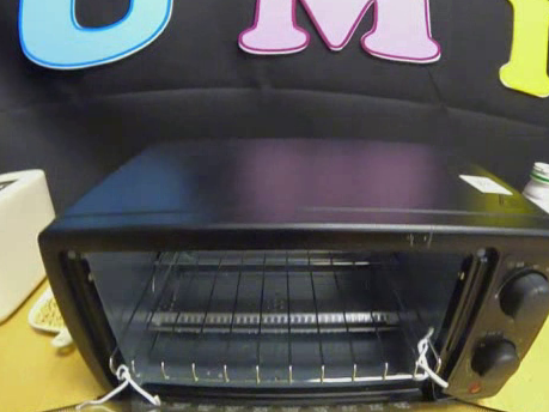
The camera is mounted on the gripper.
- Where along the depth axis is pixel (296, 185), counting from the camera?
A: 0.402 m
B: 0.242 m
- B
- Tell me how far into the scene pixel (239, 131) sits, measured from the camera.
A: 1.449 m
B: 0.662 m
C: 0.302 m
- B
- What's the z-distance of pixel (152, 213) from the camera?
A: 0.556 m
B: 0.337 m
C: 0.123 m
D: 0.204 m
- D
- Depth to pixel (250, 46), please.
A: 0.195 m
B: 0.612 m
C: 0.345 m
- B
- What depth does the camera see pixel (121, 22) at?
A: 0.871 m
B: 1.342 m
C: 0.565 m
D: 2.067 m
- C
